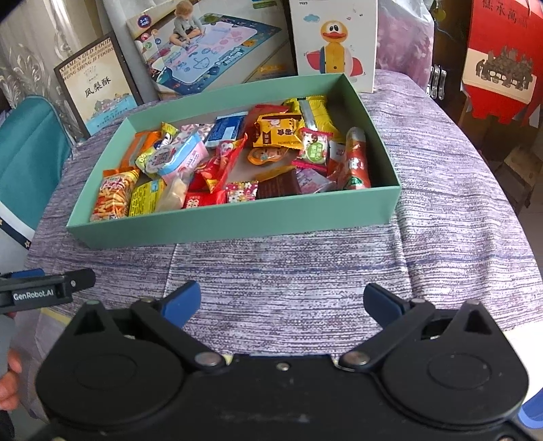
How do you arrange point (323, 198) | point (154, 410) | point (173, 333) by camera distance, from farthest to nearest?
point (323, 198) → point (173, 333) → point (154, 410)

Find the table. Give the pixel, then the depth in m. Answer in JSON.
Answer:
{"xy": [441, 217], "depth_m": 0.236}

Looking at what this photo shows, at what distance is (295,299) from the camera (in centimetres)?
21.7

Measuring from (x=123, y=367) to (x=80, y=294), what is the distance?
0.993 ft

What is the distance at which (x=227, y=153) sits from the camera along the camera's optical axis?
276mm

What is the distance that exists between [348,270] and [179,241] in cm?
17.9

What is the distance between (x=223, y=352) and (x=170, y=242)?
13.5cm

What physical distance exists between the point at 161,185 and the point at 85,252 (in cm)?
15.8

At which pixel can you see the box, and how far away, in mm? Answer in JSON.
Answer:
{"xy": [237, 221], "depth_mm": 230}

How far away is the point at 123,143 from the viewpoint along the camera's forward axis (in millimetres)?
355

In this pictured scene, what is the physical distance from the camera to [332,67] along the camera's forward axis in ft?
1.22

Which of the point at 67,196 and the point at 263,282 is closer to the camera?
the point at 263,282

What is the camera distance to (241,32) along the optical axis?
1.217 feet

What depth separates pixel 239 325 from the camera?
20.8 centimetres

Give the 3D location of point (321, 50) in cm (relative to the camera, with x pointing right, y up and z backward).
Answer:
(6.6, 28.9, -34.7)

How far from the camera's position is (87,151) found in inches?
16.84

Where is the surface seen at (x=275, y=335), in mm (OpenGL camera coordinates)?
(-6, -97, -200)

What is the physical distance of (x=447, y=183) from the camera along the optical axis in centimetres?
26.4

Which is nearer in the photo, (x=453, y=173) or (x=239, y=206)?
(x=239, y=206)
